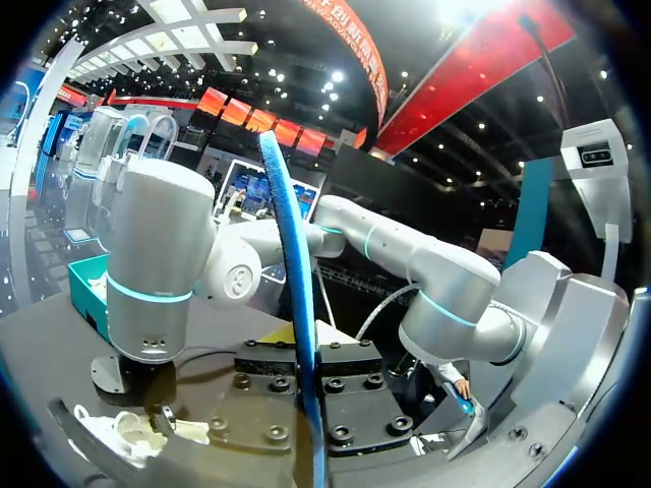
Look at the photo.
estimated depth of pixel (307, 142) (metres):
5.98
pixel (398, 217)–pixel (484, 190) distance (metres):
5.51
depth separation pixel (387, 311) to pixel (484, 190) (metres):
2.85
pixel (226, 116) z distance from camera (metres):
5.56
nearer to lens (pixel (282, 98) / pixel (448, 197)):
pixel (448, 197)
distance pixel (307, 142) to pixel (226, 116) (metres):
2.85
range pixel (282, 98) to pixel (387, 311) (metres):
6.37
